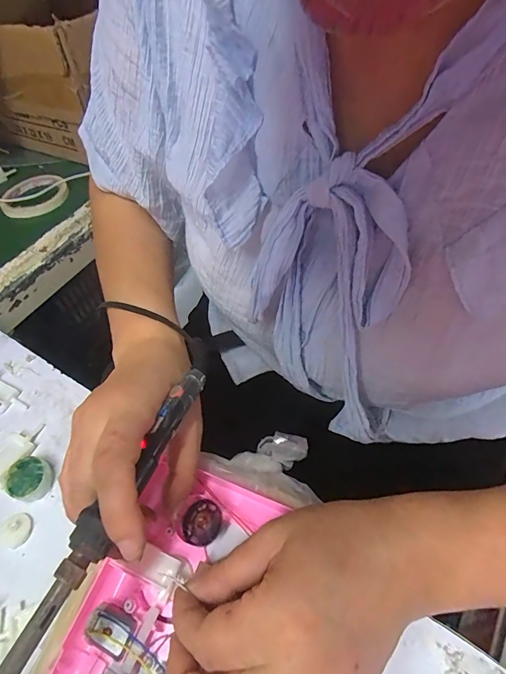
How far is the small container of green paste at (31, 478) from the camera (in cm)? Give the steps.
Edges: (3, 479), (54, 479)
Physical size ≈ 4.1 cm
Size in pixels = 54 - 3 = 51 px
Focal length ≈ 380 px
Depth = focal length × physical size / size in pixels = 380 × 4.1 / 51 = 30.5 cm
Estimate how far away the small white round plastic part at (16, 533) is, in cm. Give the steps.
Edges: (16, 513), (16, 548)
Physical size ≈ 2.7 cm
Size in pixels = 548 - 513 = 35 px
Depth = focal length × physical size / size in pixels = 380 × 2.7 / 35 = 29.3 cm
